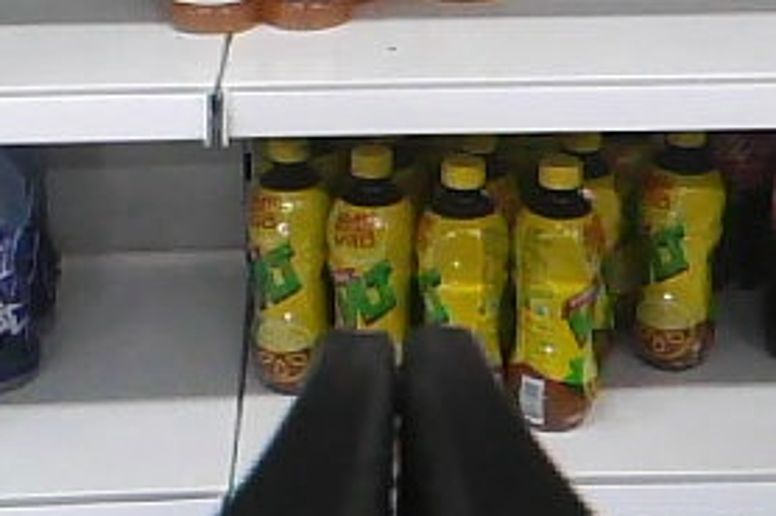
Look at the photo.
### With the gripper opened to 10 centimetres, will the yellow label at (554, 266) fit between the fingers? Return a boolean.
true

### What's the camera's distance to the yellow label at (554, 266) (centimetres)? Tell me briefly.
98.6 centimetres or so.

